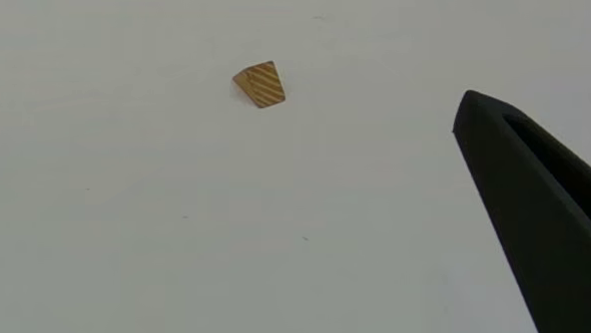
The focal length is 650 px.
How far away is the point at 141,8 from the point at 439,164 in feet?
1.073

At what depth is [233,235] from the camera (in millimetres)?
420

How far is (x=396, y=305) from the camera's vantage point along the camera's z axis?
0.393m

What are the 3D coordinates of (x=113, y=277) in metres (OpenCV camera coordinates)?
(-0.112, 0.068, 0.386)

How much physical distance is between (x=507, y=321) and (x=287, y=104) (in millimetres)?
225

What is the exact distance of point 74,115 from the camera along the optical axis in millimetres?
495

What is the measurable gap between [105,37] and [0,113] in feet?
0.443

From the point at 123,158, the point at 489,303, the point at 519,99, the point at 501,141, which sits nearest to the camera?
the point at 501,141

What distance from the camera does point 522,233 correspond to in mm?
111

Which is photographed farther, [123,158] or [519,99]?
[519,99]

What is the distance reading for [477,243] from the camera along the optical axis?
0.434 m

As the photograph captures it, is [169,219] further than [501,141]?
Yes

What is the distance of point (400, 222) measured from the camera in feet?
1.447

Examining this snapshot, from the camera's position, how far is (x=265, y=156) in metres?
0.477

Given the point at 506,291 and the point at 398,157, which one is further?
the point at 398,157

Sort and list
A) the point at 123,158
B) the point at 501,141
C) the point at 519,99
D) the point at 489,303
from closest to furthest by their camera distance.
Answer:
the point at 501,141
the point at 489,303
the point at 123,158
the point at 519,99

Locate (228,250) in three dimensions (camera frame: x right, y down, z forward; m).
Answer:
(-0.044, 0.053, 0.411)

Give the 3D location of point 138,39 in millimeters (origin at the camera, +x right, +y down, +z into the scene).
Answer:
(-146, -118, 582)

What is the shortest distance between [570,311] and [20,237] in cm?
37.4

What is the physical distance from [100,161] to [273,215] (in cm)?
13.4

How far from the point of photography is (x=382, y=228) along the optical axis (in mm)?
435

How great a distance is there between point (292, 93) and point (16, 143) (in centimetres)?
22.4

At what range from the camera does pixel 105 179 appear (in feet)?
1.465
